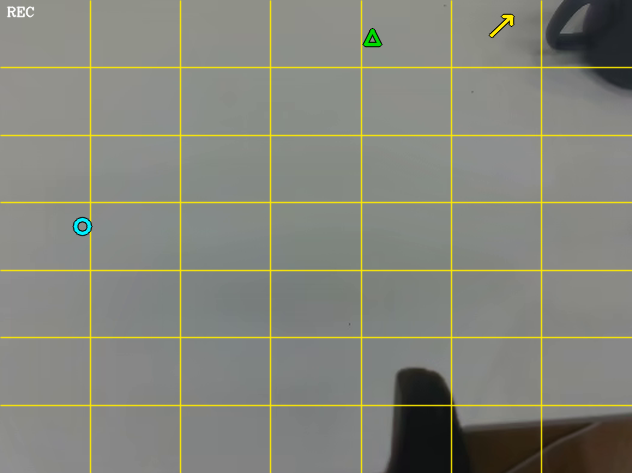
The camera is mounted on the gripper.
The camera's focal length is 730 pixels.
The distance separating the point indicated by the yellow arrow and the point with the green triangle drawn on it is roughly 0.117 meters.
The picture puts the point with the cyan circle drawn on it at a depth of 0.521 meters.
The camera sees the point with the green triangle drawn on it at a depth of 0.602 meters.
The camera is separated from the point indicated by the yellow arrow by 0.614 meters.
